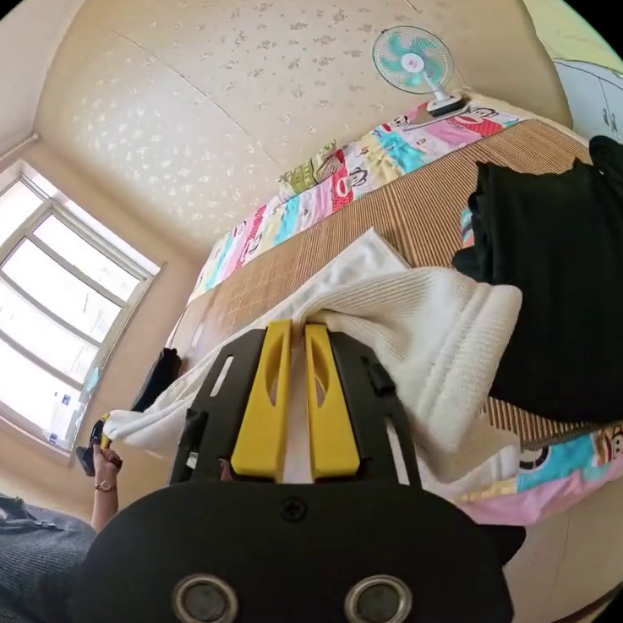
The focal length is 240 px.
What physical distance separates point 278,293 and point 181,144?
1.514 metres

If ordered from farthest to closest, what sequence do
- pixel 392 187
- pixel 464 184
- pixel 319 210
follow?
1. pixel 319 210
2. pixel 392 187
3. pixel 464 184

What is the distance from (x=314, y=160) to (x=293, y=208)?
14.16 inches

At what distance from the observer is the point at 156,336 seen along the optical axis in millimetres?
1730

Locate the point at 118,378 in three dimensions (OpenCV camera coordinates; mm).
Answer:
(-1494, 501, 1412)

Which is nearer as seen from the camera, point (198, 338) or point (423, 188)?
point (423, 188)

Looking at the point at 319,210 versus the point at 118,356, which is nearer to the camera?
the point at 319,210

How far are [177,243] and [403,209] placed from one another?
7.259 feet

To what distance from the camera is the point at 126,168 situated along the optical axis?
1439 millimetres

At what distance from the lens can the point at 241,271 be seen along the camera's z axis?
3.934 feet

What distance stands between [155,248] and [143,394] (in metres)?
1.629

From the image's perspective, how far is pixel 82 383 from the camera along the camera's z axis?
130.8cm

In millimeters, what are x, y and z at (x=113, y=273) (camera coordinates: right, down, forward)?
(-1885, -401, 1773)

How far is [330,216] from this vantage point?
921 mm

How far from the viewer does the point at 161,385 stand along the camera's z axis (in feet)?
3.121

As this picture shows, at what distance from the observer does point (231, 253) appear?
1.575 meters

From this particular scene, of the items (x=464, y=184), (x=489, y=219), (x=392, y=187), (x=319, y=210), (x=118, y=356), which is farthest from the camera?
(x=118, y=356)

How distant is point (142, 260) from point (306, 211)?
69.12 inches

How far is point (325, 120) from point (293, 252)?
97.9 cm

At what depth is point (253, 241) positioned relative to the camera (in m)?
1.383

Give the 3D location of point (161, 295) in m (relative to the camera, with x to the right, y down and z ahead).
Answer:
(-1.350, -0.163, 1.881)

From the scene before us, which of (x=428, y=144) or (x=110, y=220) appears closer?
(x=428, y=144)

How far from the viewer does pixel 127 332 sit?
157.5 centimetres
